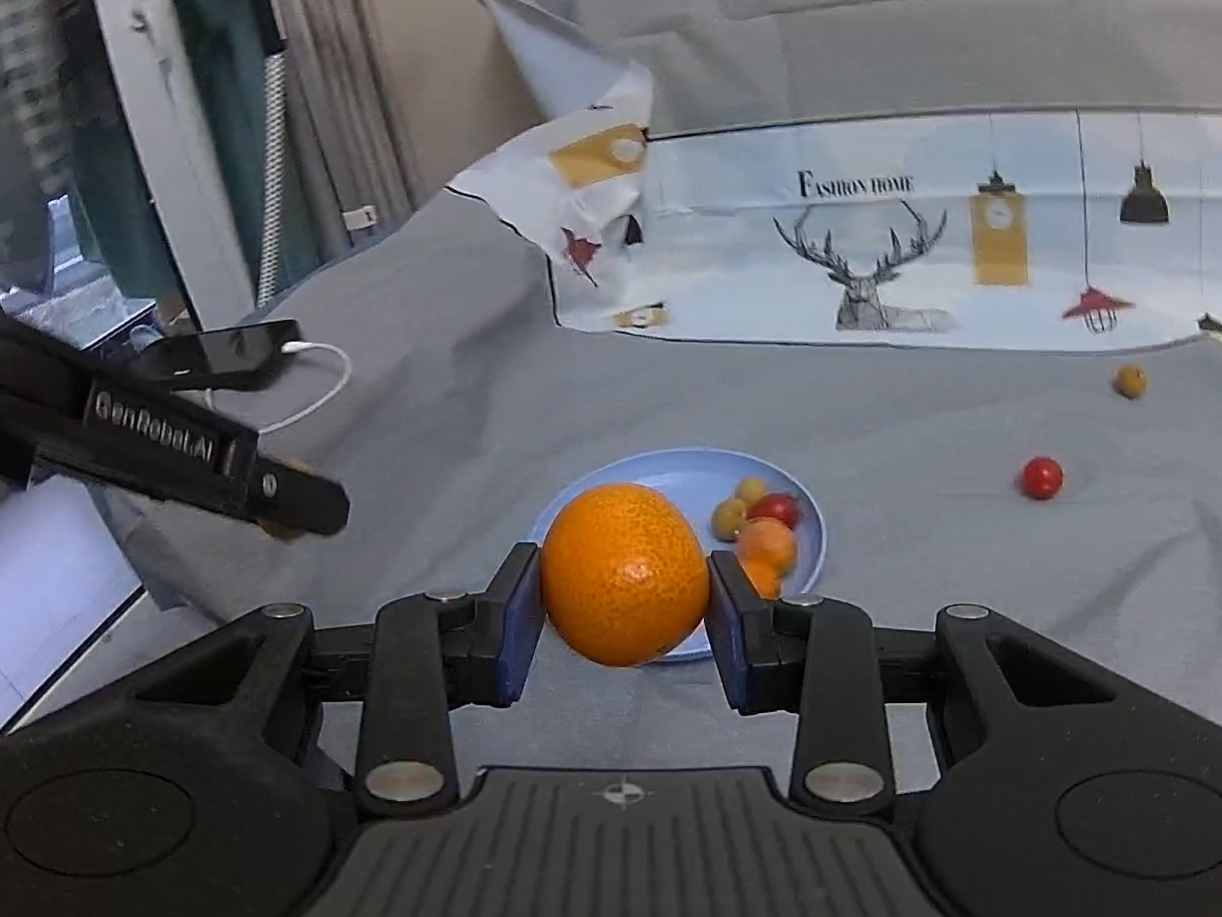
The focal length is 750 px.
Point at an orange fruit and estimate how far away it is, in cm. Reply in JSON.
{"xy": [763, 537], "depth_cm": 45.2}
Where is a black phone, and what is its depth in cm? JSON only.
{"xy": [231, 357], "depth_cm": 49.6}
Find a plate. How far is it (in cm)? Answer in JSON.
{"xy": [696, 478], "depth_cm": 54.7}
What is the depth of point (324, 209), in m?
1.029
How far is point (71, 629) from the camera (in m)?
1.043
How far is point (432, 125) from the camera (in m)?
1.185
